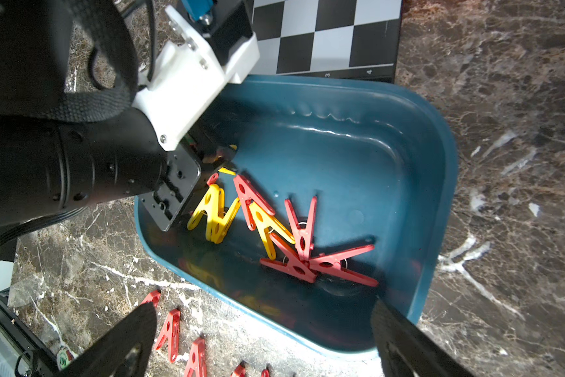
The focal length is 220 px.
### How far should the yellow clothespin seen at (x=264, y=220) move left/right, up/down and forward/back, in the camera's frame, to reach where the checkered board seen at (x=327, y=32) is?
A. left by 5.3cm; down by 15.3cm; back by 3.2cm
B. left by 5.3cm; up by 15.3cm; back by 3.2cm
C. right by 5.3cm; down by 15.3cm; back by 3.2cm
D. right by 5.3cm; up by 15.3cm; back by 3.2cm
D

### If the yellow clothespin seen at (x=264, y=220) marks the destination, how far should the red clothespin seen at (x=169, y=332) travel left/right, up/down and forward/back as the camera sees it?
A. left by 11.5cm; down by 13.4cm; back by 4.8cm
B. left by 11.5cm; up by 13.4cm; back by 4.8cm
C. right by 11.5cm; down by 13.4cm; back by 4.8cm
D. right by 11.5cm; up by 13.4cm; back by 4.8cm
D

